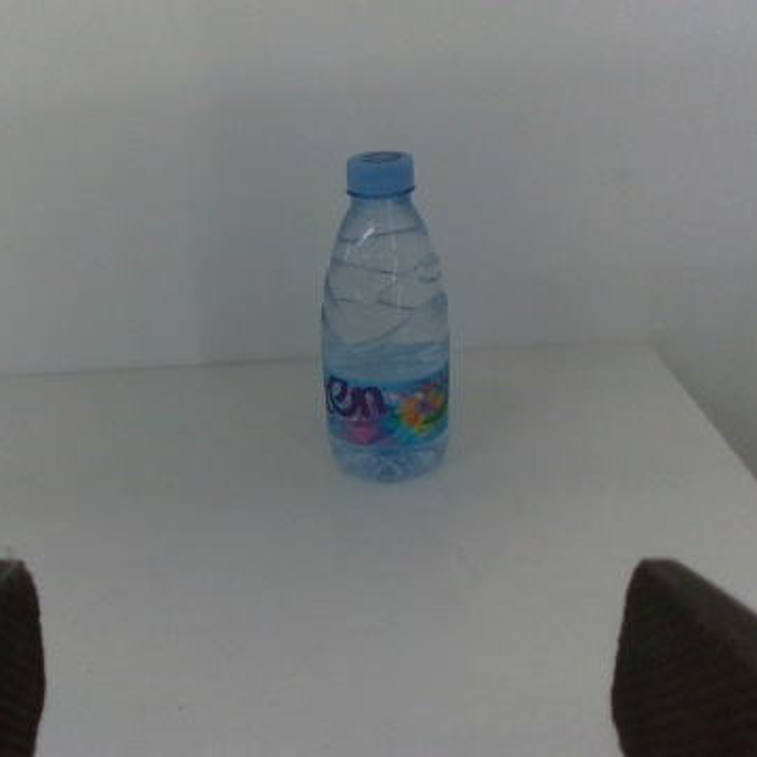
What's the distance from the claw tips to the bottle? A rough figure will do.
The bottle is located 0.35 m from the end effector's fingertips.
